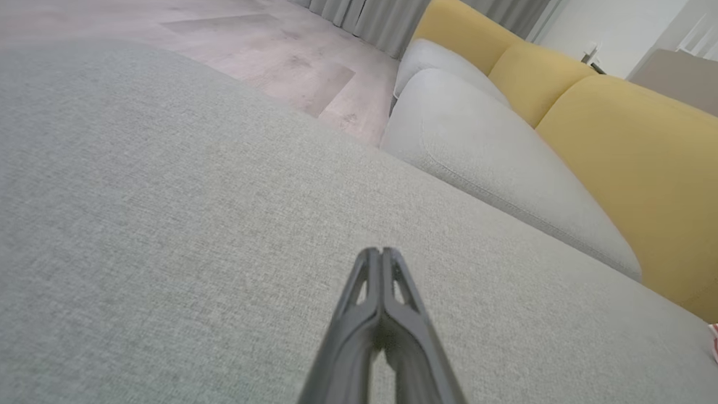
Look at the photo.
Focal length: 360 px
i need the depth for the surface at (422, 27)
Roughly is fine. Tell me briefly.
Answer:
Depth: 270 cm.
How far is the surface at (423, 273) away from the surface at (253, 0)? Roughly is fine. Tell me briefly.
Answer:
294 cm or so.
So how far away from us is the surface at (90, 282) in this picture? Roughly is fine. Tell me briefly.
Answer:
Looks like 15 cm.
